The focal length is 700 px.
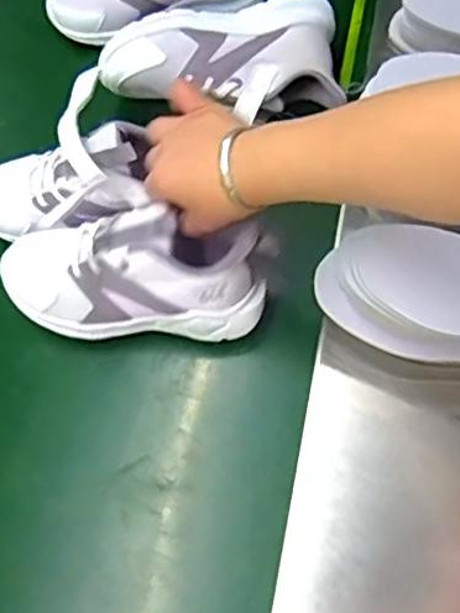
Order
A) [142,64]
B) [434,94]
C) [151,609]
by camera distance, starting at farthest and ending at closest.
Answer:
[142,64], [151,609], [434,94]

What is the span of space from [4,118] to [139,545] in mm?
412

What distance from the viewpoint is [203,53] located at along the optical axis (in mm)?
607

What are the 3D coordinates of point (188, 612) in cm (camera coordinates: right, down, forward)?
(-3.0, 21.8, 48.8)

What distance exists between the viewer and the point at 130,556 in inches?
20.00

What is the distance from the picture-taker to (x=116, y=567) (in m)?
0.51

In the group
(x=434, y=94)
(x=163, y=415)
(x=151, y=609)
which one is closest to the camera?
(x=434, y=94)

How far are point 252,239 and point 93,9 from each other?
0.31 m

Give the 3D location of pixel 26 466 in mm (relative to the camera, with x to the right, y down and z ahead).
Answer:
(-155, 123, 536)

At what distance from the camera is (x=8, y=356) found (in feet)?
1.93

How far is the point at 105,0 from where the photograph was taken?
0.67 m

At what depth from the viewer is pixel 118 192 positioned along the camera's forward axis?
0.54 metres

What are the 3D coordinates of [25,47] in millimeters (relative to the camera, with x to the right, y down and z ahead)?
(-197, -250, 705)

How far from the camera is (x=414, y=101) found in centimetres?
32.9

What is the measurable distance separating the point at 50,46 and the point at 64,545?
0.47m

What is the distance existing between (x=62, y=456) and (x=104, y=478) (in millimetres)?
39

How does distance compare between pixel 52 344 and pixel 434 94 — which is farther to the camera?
pixel 52 344

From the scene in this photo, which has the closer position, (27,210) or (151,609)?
(151,609)

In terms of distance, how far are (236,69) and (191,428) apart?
1.001ft

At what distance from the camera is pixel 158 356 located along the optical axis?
1.880ft

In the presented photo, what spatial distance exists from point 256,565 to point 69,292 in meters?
0.25

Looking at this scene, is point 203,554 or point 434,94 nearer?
point 434,94

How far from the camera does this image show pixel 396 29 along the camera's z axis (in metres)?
0.64
